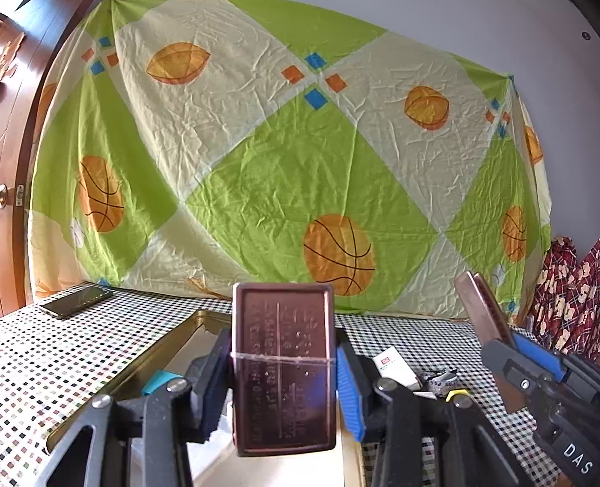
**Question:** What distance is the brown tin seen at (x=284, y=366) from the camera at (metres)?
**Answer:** Roughly 0.092m.

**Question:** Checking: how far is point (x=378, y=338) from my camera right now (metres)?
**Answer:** Roughly 0.441m.

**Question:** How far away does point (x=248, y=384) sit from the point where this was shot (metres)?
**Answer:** Roughly 0.087m.

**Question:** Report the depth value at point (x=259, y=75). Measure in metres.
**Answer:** Roughly 0.444m.

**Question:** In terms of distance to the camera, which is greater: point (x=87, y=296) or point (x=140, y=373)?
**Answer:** Point (x=87, y=296).

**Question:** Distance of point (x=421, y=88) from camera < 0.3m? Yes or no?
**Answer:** No.

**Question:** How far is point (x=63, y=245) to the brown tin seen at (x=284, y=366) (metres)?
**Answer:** Roughly 0.644m.

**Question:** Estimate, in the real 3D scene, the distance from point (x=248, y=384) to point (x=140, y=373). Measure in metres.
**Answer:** Roughly 0.176m.

